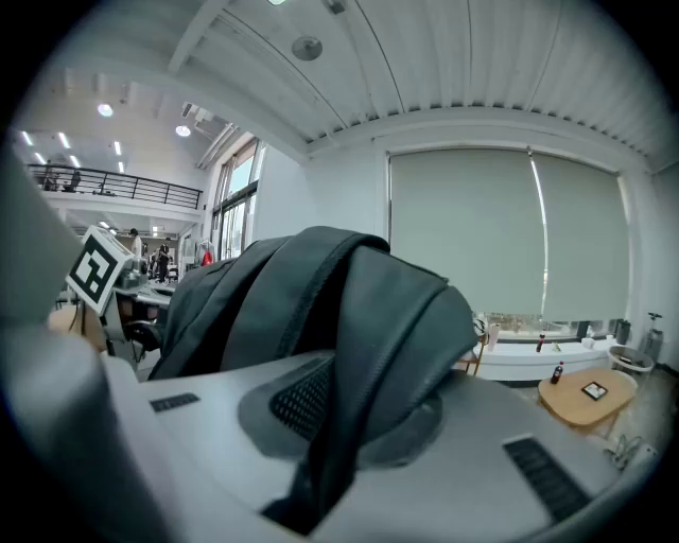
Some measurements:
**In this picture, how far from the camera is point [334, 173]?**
1.85m

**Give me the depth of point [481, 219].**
1.24m

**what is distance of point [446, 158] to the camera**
1.35m

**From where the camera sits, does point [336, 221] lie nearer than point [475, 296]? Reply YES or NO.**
NO

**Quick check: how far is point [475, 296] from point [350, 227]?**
1.49m

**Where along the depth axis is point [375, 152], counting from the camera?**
1.59m

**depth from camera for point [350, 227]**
1.76m

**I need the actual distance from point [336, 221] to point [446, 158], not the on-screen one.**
1.43m

